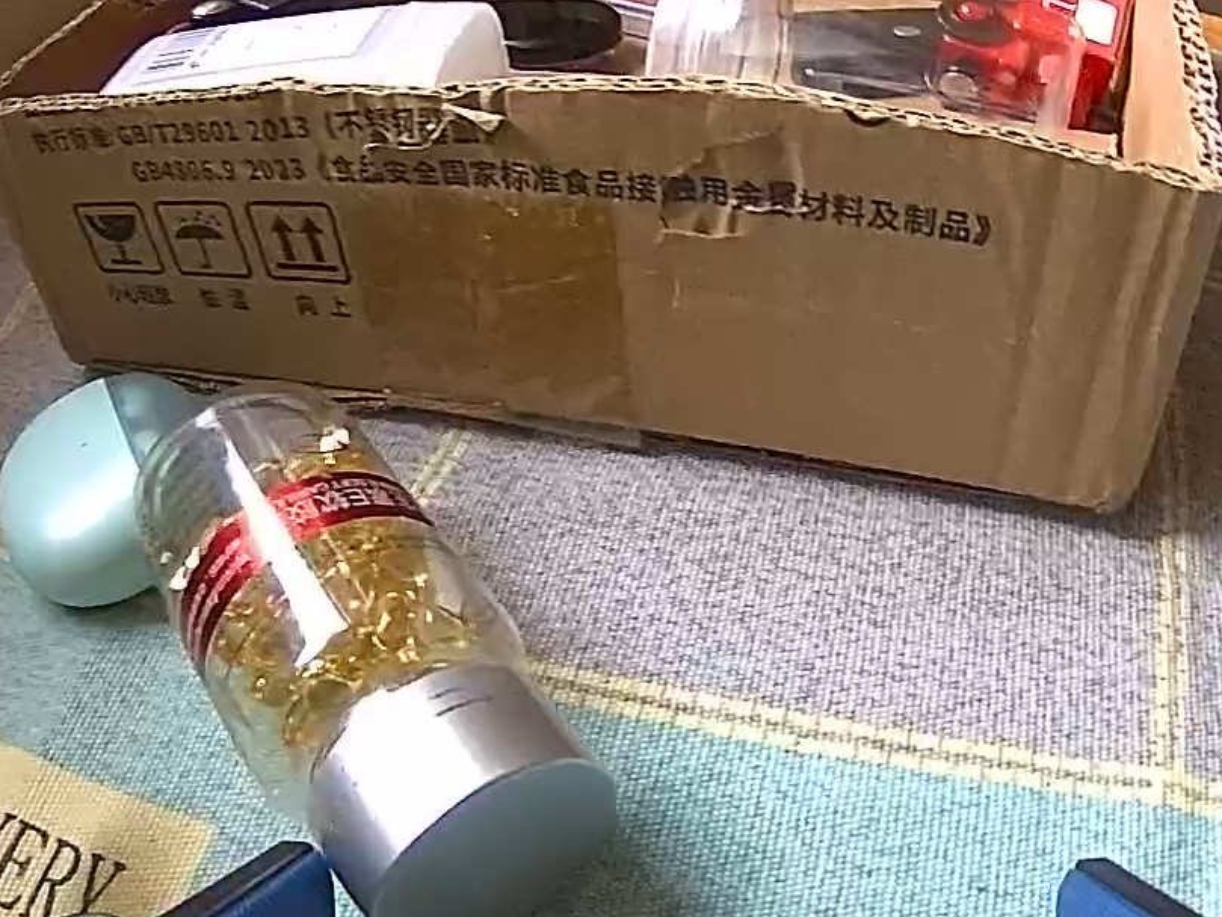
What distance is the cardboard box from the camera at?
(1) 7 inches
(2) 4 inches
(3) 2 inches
(1) 7 inches

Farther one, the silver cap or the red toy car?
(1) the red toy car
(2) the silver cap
(1) the red toy car

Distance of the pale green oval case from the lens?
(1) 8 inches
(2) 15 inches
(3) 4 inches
(1) 8 inches

